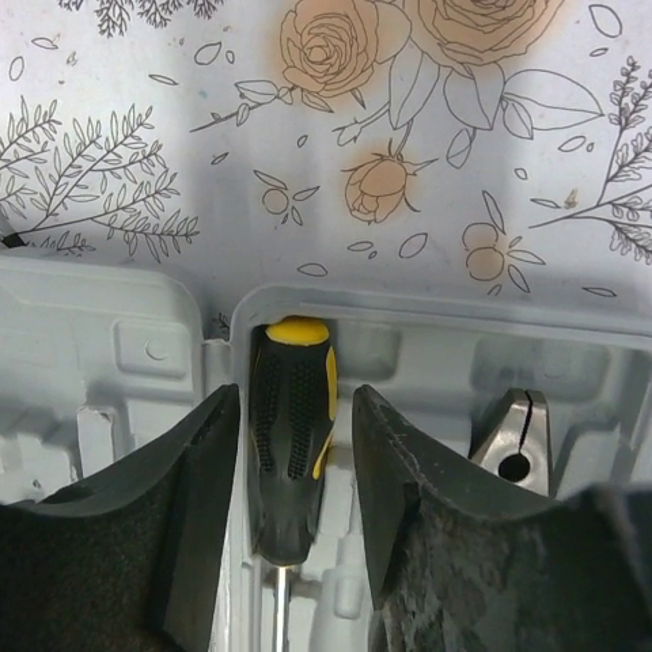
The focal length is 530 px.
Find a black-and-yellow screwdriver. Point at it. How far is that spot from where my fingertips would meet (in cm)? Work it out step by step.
Where the fingertips would meet: pixel (294, 398), depth ≈ 14.9 cm
Black-and-yellow screwdriver: pixel (294, 381), depth ≈ 14.7 cm
Ahead = object depth − fingertip depth = 14.7 − 14.9 = -0.2 cm
Right of the fingertips ≈ 0.0 cm
Down from the fingertips ≈ -0.5 cm
Distance = √(ahead² + right² + down²) = √((-0.2)² + 0.0² + (-0.5)²) = 0.5 cm
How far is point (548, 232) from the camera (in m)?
0.148
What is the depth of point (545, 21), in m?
0.130
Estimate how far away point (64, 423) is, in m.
0.192
